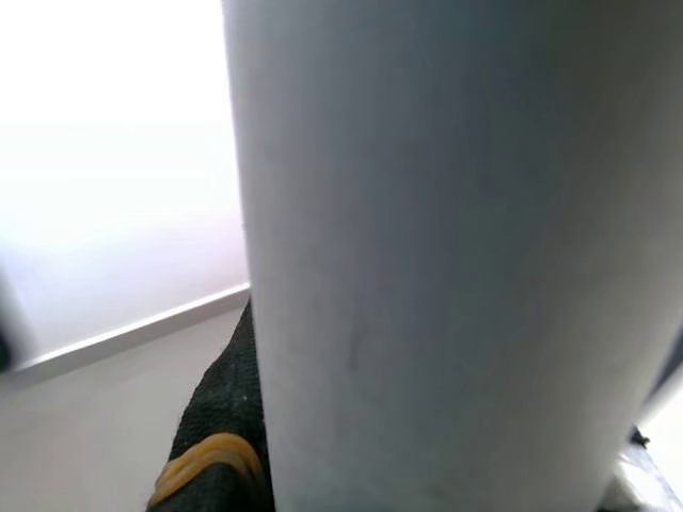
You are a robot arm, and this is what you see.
* **distance from camera to point column 456, row 296:** 4.6 cm
* **distance from camera to point column 657, row 91:** 4.0 cm
* **distance from camera to point column 603, row 168:** 4.2 cm
* **distance from camera to point column 565, row 357:** 5.0 cm
* **distance from camera to point column 324, row 438:** 6.0 cm
* **distance from camera to point column 173, row 469:** 6.4 cm
* **Distance (point column 173, row 469, point column 657, row 91):** 7.6 cm
